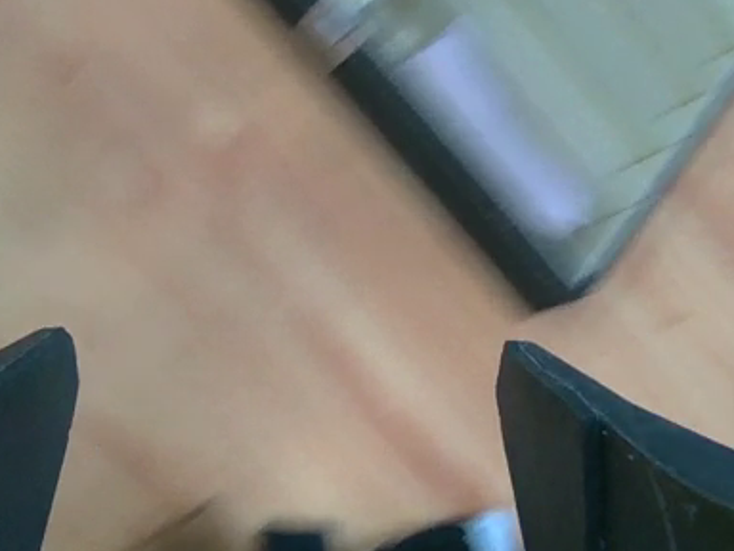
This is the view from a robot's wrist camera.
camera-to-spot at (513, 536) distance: 0.38 m
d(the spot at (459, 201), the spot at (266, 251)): 0.10 m
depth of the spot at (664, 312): 0.47 m
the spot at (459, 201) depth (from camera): 0.39 m
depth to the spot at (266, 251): 0.37 m
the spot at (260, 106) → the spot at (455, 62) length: 0.09 m
